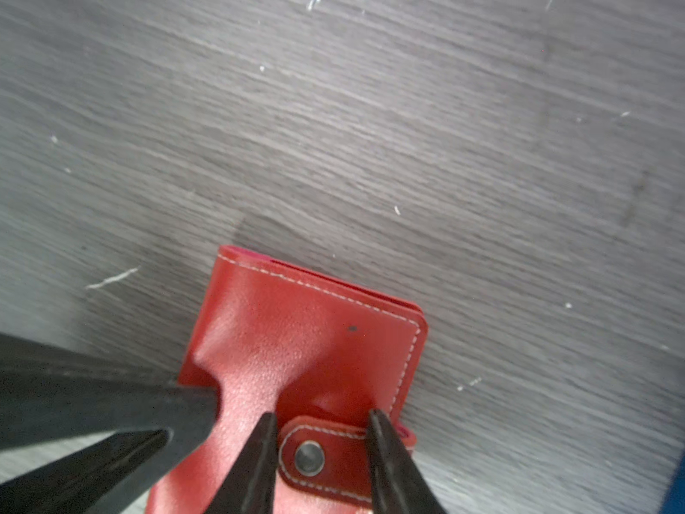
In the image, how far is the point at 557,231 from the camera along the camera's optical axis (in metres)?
0.098

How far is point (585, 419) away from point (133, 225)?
173mm

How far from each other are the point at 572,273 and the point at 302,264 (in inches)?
3.60

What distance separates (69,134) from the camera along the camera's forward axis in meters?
0.107

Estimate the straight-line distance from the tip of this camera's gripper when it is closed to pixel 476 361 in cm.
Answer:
5.2

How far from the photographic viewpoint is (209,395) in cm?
8.6

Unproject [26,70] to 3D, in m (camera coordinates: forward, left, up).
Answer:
(0.108, 0.123, 0.068)

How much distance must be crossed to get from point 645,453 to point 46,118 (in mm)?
242

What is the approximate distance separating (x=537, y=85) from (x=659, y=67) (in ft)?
0.121

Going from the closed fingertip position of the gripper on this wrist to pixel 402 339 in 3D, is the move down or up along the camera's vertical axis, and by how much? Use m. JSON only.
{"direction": "up", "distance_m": 0.027}

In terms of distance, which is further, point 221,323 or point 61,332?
point 61,332

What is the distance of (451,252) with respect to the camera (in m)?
0.100

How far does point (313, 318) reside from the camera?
0.088m

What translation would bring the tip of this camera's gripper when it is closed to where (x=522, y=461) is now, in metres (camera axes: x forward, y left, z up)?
(0.006, -0.064, -0.014)

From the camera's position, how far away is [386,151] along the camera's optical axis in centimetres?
10.1

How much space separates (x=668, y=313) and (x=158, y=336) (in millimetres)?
177

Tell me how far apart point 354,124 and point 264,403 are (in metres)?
0.091

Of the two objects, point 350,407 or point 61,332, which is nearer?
point 350,407

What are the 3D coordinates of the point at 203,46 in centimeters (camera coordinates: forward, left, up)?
(10.4, 5.1, 7.2)

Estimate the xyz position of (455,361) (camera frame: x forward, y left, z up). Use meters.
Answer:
(0.101, -0.039, -0.034)

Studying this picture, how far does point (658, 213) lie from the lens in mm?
97

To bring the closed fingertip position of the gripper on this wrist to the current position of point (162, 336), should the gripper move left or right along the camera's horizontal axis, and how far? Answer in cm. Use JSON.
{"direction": "left", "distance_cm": 6.6}

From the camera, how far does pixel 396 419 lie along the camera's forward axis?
0.297 feet

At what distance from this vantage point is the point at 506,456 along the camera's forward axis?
0.101 metres
